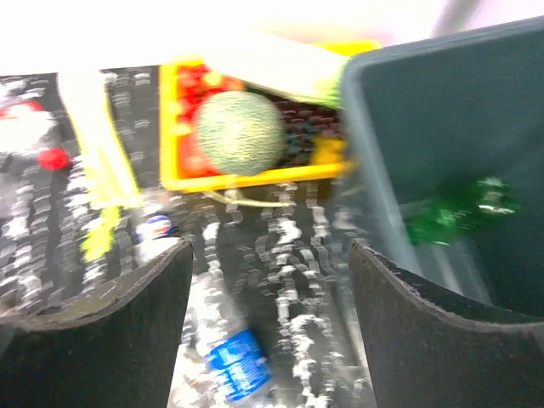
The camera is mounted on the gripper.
The blue Pepsi label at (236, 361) is fixed in place; which horizontal direction should the bin at (443, 110) be shifted to reach it?

left

answer left or right: which way must the green bottle move to be horizontally centred in the image?

left

Down or up in the picture: which way must the round green melon go to end up at the green bottle?

down

If you start at the green bottle and move toward the bin at (443, 110) in the picture, do you go down or up?

up

The green bottle is the target. Does the bin at (443, 110) need to go farther from the camera or closer to it to reach it? Answer with one word.

farther

